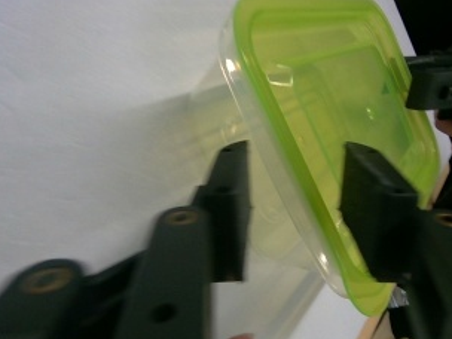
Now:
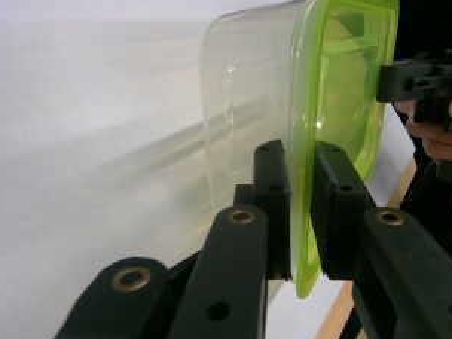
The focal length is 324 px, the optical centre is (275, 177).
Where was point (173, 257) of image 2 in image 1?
hidden
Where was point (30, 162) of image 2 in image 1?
[81, 132]
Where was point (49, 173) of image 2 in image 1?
[101, 146]
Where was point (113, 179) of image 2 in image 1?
[167, 158]
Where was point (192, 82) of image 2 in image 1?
hidden
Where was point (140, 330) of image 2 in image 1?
on the gripper
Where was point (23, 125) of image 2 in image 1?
[74, 87]
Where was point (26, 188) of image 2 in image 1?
[75, 161]
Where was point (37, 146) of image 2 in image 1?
[89, 113]
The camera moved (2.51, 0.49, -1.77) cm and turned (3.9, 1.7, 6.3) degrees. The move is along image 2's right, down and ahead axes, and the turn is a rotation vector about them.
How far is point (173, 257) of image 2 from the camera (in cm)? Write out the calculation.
In image 1: hidden, so can't triangulate
Estimated depth ≈ 14.4 cm
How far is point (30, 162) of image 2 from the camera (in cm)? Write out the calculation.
In image 1: (81, 132)
Lens distortion: small
Corrected for the turn = (81, 132) rotated by (-3.9, -1.7, -6.3) degrees = (66, 176)
Disparity in x = 66 - 30 = 36 px
Pixels from centre = 66 - 275 = -209 px
Depth = (focal length × move right - pixels from centre × move ahead) / disparity = (324 × 2.51 - (-209) × (-1.77)) / 36 = (813.24 - 369.93) / 36 = 443.31 / 36 = 12.3 cm
